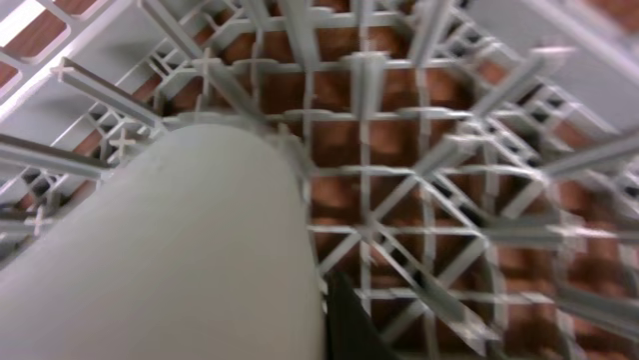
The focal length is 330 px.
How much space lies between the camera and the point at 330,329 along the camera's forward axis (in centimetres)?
6.3

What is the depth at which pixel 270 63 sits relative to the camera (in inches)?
8.92

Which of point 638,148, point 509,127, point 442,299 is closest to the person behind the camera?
point 638,148

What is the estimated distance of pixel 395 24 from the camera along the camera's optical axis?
231 millimetres

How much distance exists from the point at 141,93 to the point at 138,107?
0.037 m

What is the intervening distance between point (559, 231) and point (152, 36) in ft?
0.888

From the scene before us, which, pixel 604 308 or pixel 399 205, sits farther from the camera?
pixel 399 205

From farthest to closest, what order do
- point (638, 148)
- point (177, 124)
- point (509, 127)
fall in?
point (177, 124) → point (509, 127) → point (638, 148)

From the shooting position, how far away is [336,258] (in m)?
0.205

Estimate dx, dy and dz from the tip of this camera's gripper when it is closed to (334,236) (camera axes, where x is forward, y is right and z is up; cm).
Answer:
(11.6, 1.2, -0.3)

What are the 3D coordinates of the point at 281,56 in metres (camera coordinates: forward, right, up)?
(0.238, -0.026, 0.090)

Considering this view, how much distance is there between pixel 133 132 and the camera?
0.233 metres

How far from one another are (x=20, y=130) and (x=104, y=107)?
0.169 ft

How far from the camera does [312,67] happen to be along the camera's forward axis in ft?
0.729

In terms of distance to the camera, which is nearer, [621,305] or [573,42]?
[621,305]

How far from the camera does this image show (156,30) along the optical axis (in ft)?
0.762

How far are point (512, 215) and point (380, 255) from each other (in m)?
0.085

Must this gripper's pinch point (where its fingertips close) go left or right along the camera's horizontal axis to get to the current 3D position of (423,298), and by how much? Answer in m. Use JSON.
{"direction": "right", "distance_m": 0.063}

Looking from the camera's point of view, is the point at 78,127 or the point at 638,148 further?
the point at 78,127

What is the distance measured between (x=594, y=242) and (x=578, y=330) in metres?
0.054

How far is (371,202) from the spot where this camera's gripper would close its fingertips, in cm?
12.5

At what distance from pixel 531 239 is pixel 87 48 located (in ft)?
0.908

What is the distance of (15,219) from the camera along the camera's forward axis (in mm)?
203

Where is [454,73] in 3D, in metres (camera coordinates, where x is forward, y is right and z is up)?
(0.221, 0.095, 0.072)

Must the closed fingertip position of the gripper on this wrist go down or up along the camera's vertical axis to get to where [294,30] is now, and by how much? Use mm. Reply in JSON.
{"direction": "up", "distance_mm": 117}

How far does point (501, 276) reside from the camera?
202mm

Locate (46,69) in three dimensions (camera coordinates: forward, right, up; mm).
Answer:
(200, -168, 68)
